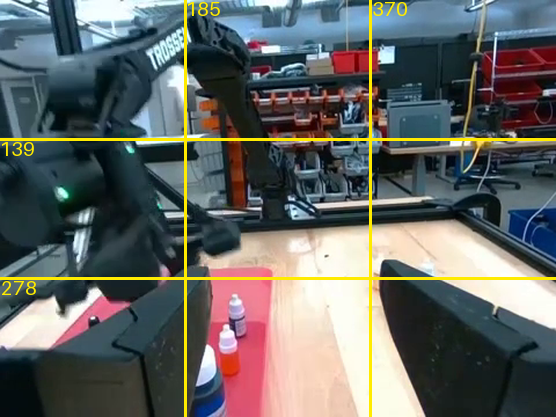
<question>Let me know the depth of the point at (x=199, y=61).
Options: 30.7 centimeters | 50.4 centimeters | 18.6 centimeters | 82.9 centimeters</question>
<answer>50.4 centimeters</answer>
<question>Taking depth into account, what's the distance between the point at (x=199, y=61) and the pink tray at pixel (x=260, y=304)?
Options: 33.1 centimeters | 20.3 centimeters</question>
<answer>33.1 centimeters</answer>
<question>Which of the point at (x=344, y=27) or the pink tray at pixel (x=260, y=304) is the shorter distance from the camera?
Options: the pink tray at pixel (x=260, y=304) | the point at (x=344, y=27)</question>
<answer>the pink tray at pixel (x=260, y=304)</answer>
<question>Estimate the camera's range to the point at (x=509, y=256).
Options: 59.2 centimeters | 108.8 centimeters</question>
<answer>59.2 centimeters</answer>
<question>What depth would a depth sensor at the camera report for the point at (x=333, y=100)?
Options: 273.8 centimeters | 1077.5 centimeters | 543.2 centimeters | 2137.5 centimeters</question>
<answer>273.8 centimeters</answer>
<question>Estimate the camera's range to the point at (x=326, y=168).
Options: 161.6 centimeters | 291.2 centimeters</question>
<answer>291.2 centimeters</answer>
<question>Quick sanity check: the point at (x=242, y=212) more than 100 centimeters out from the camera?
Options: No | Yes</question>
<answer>No</answer>
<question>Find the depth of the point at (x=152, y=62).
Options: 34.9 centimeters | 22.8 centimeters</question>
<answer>34.9 centimeters</answer>
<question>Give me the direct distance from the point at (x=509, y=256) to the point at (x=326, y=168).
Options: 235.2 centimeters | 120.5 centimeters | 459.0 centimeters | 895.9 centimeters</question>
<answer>235.2 centimeters</answer>
